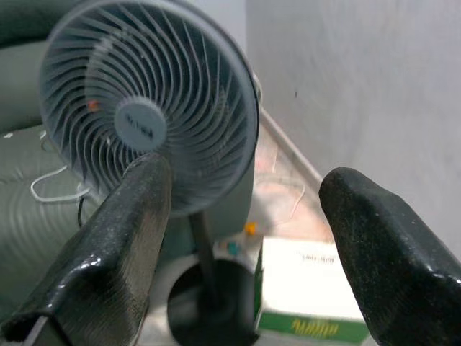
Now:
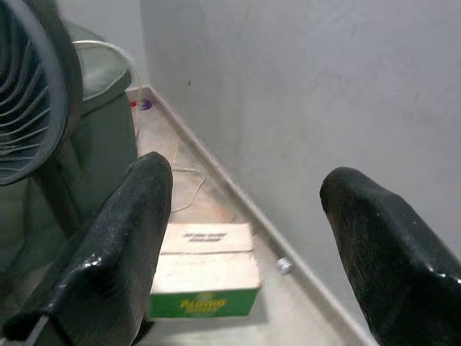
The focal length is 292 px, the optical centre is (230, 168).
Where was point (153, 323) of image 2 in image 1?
[258, 336]
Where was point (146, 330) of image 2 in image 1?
[251, 340]
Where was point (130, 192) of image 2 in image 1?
on the gripper
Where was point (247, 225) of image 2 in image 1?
hidden
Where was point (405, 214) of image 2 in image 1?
on the gripper
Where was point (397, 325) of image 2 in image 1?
on the gripper
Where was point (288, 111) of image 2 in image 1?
[428, 135]
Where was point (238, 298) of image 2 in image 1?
[351, 327]
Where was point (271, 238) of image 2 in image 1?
hidden
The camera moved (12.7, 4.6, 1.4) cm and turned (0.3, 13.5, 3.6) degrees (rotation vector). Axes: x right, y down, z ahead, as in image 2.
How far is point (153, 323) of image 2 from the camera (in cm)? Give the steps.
In image 1: (258, 336)
Lens distortion: small
Without the rotation = (258, 336) rotated by (-0.3, -13.5, -3.6) degrees = (200, 338)
Parallax in x = 200 - 153 = 47 px
Pixels from centre = 200 - 230 = -30 px
Depth = (focal length · move right - pixels from centre · move ahead) / parallax = (292 · 12.7 - (-30) · 1.4) / 47 = (3708.4 - (-42)) / 47 = 3750.4 / 47 = 79.8 cm
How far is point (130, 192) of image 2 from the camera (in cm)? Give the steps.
In image 1: it moves with the camera, so can't triangulate
Depth by eye ≈ 7.2 cm
